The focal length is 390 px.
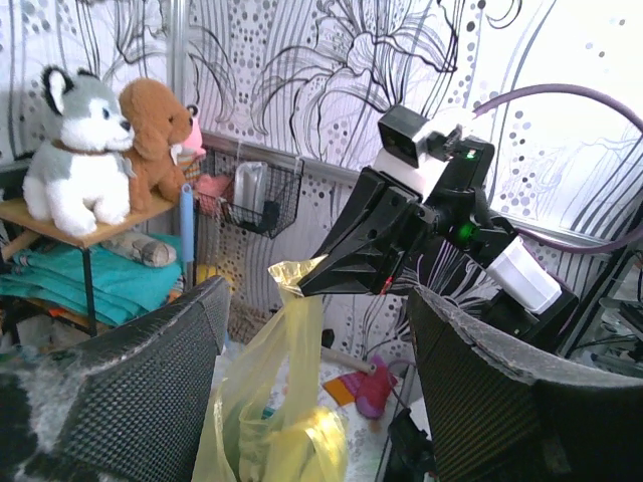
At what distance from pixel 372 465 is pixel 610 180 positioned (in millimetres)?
698

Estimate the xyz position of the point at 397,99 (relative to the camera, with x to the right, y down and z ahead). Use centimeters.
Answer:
(15.5, -30.0, 79.6)

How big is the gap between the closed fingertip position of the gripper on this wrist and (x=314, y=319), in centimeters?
19.4

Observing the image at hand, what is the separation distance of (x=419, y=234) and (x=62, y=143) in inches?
21.17

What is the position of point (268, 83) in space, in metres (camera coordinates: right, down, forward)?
(-0.119, -0.371, 0.885)

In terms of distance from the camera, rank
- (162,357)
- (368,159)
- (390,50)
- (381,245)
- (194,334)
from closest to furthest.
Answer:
(162,357) < (194,334) < (381,245) < (390,50) < (368,159)

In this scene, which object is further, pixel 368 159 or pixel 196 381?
pixel 368 159

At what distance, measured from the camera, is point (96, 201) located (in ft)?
2.04

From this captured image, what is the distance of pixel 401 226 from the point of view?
0.34 m

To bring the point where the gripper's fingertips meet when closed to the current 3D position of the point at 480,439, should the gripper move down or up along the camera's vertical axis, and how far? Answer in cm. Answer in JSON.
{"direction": "down", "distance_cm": 2.5}

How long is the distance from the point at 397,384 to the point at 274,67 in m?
0.79

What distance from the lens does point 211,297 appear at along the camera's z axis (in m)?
0.13

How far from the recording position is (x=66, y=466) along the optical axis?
2.46 inches

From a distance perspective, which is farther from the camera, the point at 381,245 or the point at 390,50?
the point at 390,50

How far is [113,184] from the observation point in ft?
2.06

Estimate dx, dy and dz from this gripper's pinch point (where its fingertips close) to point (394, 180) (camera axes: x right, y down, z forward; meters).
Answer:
(0.067, -0.075, 0.200)

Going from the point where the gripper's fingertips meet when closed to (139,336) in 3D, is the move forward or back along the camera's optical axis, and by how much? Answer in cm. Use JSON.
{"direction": "back", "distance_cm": 6.1}

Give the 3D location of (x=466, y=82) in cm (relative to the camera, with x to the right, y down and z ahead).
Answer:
(27.6, -31.1, 73.6)

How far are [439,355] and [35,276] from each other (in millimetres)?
764

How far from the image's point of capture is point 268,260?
1.08 meters

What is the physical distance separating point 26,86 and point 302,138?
52.3 centimetres

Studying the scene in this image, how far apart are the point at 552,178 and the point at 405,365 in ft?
1.85

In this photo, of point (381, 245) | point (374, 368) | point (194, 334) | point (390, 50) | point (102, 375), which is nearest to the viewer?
point (102, 375)

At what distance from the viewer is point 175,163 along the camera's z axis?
2.429ft

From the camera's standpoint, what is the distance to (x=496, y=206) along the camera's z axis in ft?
2.62

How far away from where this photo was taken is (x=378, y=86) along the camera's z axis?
799 millimetres
